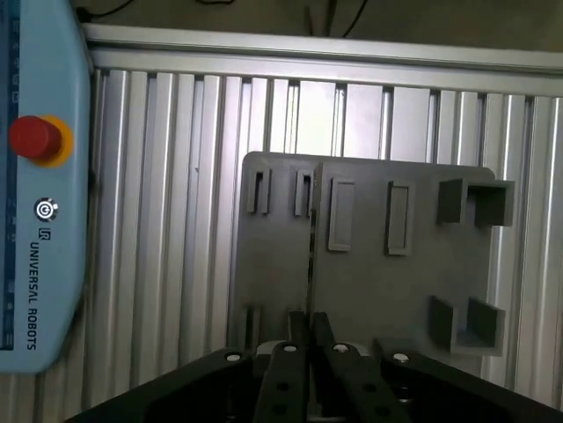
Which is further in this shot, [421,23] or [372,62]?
[421,23]

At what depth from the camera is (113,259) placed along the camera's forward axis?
0.951 ft

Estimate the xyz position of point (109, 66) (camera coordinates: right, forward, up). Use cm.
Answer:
(-14.4, 28.9, 12.5)

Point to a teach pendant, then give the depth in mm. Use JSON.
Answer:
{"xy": [44, 221], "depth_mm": 250}

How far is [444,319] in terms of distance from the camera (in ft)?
0.839

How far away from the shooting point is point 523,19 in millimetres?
1117

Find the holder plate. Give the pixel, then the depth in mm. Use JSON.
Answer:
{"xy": [378, 292], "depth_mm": 281}

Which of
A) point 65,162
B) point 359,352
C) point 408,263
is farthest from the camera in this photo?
point 408,263

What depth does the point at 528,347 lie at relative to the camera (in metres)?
0.289

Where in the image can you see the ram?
(310, 265)

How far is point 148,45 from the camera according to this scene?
11.39 inches

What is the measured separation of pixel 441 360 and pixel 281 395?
0.826ft

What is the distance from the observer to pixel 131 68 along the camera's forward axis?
0.950 feet

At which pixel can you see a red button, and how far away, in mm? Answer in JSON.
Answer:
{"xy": [35, 137], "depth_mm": 231}

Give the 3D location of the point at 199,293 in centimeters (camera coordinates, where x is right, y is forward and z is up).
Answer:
(-6.8, 28.9, -6.5)

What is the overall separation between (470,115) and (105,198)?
0.315 metres

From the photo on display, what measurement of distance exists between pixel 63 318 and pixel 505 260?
1.160ft

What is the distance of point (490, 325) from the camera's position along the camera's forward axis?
0.830ft

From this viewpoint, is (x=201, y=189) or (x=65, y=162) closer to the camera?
(x=65, y=162)

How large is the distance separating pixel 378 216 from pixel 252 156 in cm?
11.3

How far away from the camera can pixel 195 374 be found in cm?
9.0
